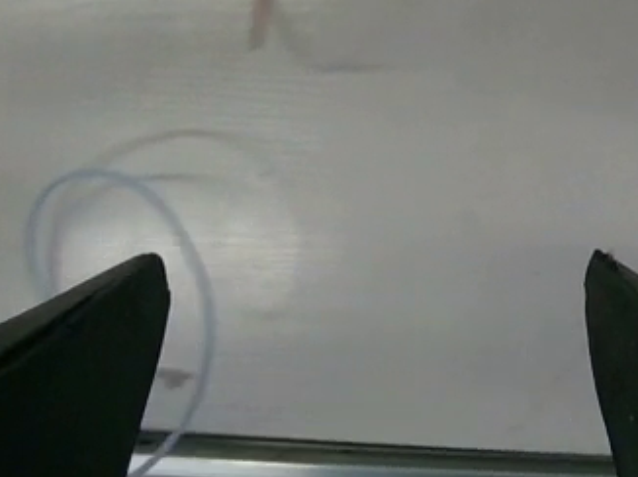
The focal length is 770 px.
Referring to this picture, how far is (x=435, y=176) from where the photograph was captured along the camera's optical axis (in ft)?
1.200

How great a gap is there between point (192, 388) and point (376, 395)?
0.096 m

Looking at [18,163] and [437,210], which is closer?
[437,210]

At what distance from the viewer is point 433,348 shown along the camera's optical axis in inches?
15.17

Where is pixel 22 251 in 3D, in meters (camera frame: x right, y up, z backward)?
(-0.151, -0.006, -0.413)

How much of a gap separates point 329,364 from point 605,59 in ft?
0.661

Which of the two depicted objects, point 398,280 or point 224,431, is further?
point 224,431

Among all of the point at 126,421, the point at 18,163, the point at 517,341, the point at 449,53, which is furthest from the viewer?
the point at 18,163

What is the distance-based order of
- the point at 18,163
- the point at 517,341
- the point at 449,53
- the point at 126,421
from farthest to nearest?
the point at 18,163, the point at 517,341, the point at 449,53, the point at 126,421

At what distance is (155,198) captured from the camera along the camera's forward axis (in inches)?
15.50

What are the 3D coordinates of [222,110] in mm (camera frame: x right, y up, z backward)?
(-47, 63, -378)

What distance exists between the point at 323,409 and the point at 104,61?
0.675 ft

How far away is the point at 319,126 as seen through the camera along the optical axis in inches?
14.59

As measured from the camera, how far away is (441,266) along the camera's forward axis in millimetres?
375

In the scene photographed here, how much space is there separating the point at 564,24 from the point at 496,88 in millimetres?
43

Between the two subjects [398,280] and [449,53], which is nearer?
[449,53]

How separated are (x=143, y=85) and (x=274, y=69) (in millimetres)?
66

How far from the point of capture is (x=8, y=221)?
1.348 ft

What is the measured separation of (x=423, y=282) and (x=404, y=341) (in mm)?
32

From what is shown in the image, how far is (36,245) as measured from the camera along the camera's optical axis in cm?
41.1

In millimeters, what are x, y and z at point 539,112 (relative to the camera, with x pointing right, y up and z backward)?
(103, 59, -350)

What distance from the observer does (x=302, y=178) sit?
37.8 cm

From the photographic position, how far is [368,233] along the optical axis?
37.8 centimetres
